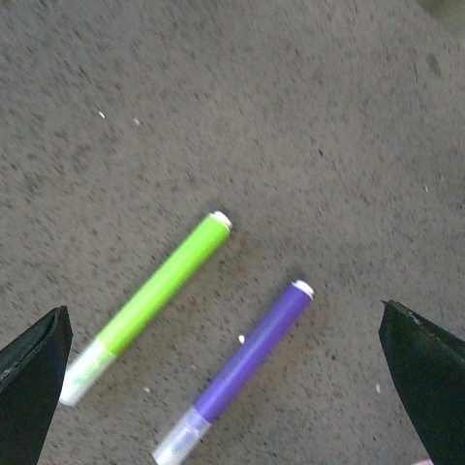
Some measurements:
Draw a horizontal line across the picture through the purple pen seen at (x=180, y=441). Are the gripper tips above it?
Yes.
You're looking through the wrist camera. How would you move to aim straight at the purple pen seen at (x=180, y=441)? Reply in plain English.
In its own frame, the gripper should go toward the purple pen by 1 centimeter left and 14 centimeters down.
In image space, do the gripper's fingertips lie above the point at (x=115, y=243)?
No.
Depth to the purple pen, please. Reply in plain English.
From where the picture was taken, the purple pen is about 21 centimeters away.
